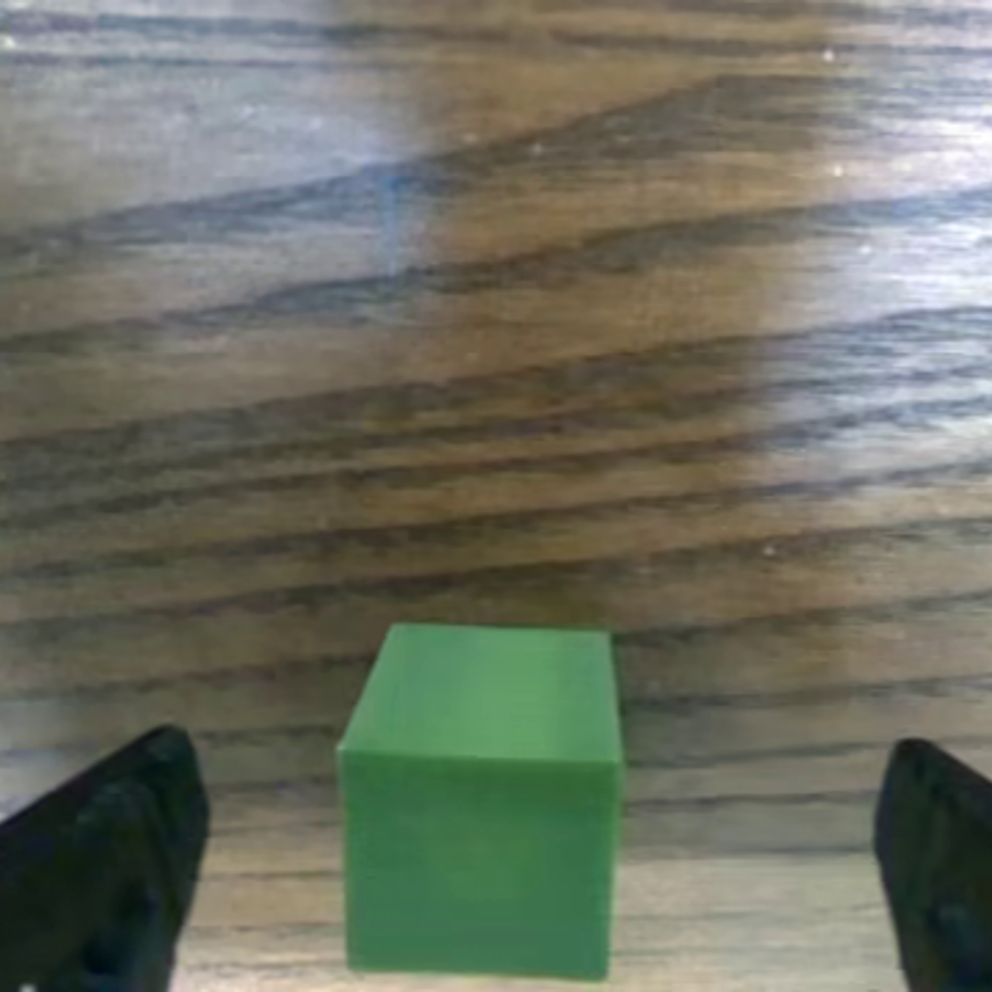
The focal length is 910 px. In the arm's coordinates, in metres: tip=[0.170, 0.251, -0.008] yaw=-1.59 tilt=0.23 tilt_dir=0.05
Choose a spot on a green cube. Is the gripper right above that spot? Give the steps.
Green cube: pixel (480, 794)
Going straight down, the gripper lands at: (538, 782)
Error right in the picture ≈ -0.004 m
Error up in the picture ≈ 0.010 m
Picture right, in the arm's axes = (cos(yaw), sin(yaw)) = (cos(-1.59), sin(-1.59)) = (-0.019, -1.000)
Picture up, in the arm's axes = (-sin(yaw), cos(yaw)) = (1.000, -0.019)
Move = error right × picture right + error up × picture up = -0.004 × (-0.019, -1.000) + 0.010 × (1.000, -0.019) = (0.010, 0.004) m
New position = tip + move = (0.170, 0.251) + (0.010, 0.004) = (0.180, 0.255) m
Length of the move = √(0.010² + 0.004²) = 0.011 m
Lined up (within 0.02 m)? 0.011 < 0.02, so yes
